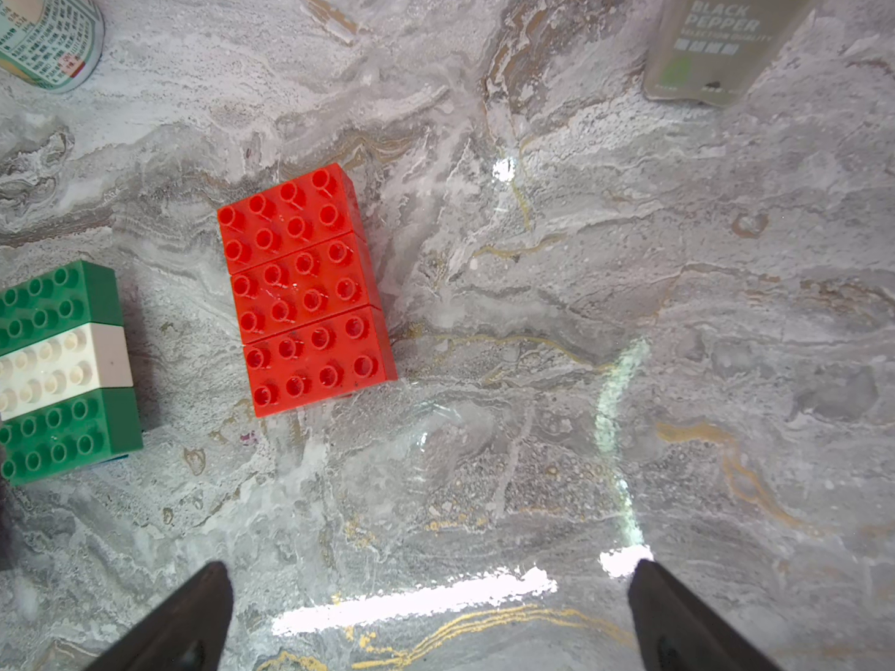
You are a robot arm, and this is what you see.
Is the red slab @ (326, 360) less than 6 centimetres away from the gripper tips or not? No.
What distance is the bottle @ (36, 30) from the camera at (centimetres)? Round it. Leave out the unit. 23
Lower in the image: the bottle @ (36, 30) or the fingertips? The fingertips.
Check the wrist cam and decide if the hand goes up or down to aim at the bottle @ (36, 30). up
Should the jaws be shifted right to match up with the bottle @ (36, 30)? No.
